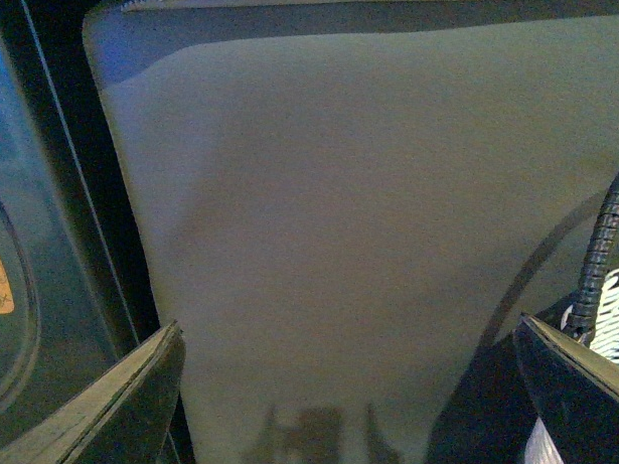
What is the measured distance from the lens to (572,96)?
0.24 metres

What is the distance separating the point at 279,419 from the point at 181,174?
24.7cm

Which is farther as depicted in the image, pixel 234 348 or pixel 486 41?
pixel 234 348

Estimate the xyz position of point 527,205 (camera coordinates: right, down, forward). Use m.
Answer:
(0.147, -0.018, 0.269)

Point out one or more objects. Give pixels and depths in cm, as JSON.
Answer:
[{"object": "grey panel", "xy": [337, 172], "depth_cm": 25.9}]

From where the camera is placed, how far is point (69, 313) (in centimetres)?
30.7

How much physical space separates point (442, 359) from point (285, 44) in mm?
270

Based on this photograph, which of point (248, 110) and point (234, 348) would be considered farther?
point (234, 348)

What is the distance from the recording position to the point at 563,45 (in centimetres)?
22.4

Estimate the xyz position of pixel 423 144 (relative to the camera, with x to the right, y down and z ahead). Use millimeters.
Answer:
(71, -54, 249)

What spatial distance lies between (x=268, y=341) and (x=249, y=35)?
227mm

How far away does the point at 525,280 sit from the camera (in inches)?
11.73

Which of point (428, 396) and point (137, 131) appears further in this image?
point (428, 396)

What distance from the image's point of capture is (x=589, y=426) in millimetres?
74

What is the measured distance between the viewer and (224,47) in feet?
0.74

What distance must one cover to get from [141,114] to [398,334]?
0.25 meters

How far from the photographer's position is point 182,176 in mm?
265

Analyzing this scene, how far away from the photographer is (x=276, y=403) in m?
0.36
